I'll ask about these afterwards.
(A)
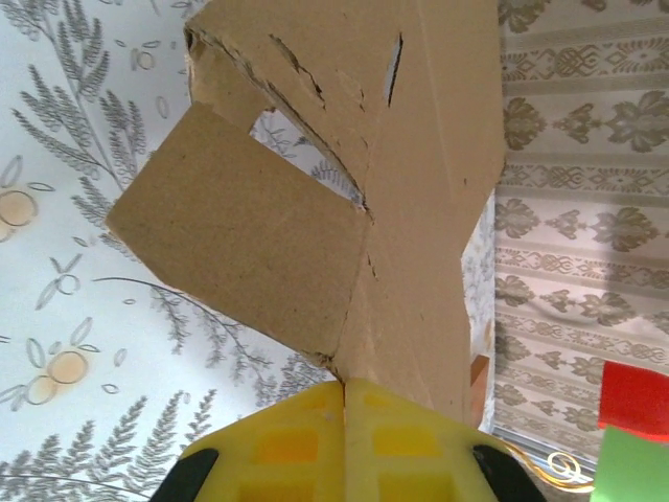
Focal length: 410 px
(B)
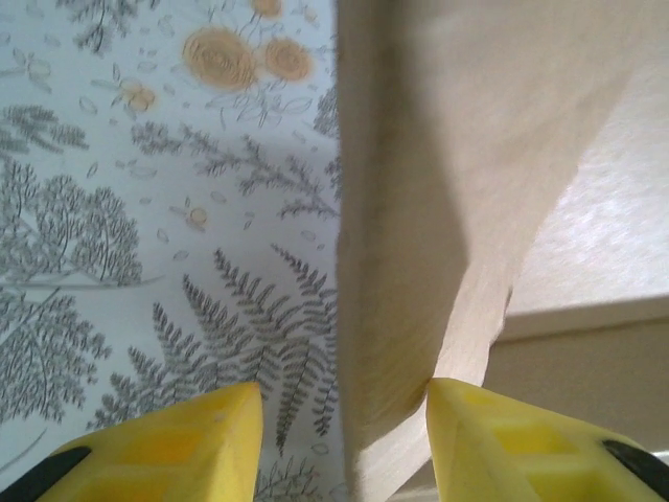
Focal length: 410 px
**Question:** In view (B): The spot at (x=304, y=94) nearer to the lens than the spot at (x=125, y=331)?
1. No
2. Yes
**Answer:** 1

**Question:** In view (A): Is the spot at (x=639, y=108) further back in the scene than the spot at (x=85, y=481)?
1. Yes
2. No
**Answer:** 1

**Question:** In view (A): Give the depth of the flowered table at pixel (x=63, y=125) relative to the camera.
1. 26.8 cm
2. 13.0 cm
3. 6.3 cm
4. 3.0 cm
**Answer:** 2

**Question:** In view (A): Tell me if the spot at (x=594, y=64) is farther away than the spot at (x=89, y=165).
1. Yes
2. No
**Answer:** 1

